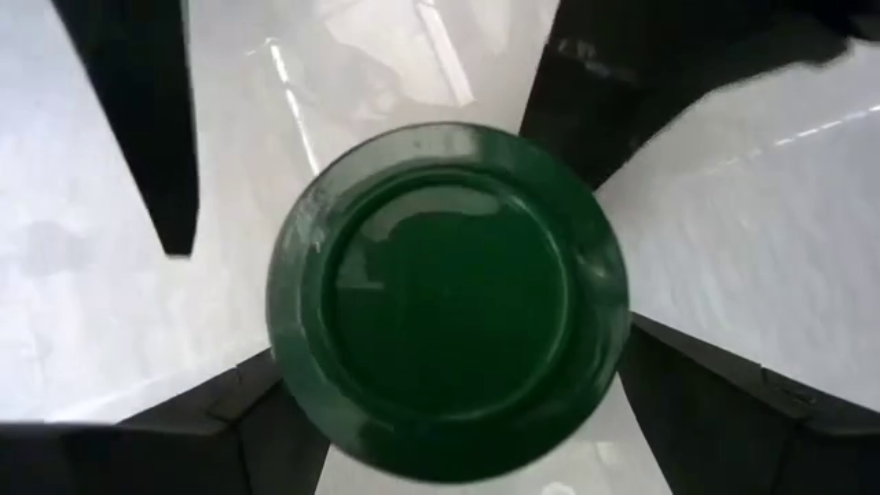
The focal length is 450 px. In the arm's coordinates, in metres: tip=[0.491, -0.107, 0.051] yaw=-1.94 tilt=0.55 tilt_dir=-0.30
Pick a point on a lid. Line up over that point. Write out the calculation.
Lid: pixel (447, 297)
Spot straight below the gripper: (484, 329)
Gap right in the image ≈ -0.008 m
Gap up in the image ≈ 0.003 m
Image right, in the arm's axes = (cos(yaw), sin(yaw)) = (cos(-1.94), sin(-1.94)) = (-0.361, -0.933)
Image up, in the arm's axes = (-sin(yaw), cos(yaw)) = (0.933, -0.361)
Move = gap right × image right + gap up × image up = -0.008 × (-0.361, -0.933) + 0.003 × (0.933, -0.361) = (0.006, 0.006) m
Target = tip + move = (0.491, -0.107) + (0.006, 0.006) = (0.497, -0.101) m
Length of the move = √(0.006² + 0.006²) = 0.008 m
Already lined up (within 0.02 m)? 0.008 < 0.02, so yes
